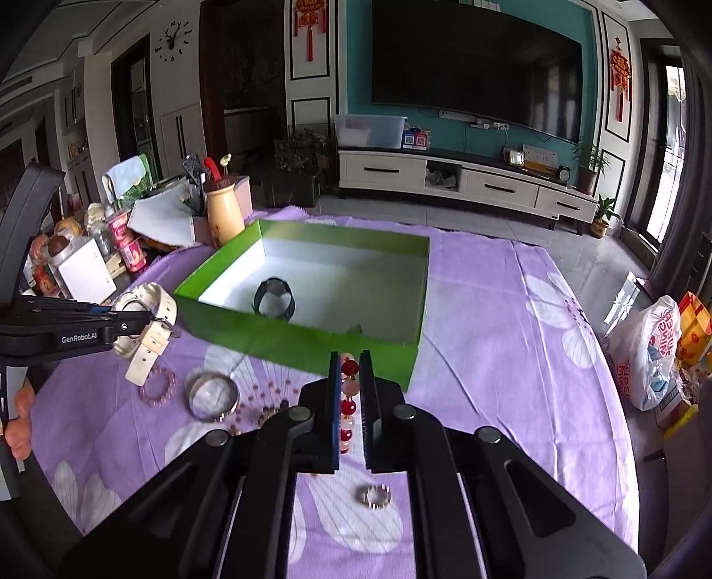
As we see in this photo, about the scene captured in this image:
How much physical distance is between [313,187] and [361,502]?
5.949ft

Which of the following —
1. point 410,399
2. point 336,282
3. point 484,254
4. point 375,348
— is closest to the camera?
point 375,348

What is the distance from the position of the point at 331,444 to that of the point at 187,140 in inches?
122.96

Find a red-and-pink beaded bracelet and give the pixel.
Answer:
(349, 392)

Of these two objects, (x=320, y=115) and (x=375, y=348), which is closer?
(x=375, y=348)

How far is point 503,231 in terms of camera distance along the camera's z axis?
1.60 meters

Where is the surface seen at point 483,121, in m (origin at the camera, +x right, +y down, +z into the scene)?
(0.994, -1.259, 1.599)

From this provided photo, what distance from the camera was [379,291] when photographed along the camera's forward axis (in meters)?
0.39

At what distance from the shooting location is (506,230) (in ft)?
5.28

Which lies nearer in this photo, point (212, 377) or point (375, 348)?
point (375, 348)

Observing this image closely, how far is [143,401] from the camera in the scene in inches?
9.07

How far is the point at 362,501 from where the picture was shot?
0.17m

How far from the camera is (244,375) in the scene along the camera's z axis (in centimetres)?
27.6

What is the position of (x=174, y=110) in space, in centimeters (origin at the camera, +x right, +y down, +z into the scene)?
(-185.0, -186.4, 194.5)

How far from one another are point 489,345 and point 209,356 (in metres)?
0.34

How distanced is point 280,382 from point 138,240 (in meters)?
0.46

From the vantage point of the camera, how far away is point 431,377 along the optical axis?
0.901ft

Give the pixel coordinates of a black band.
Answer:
(274, 303)

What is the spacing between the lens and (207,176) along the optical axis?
0.50 m
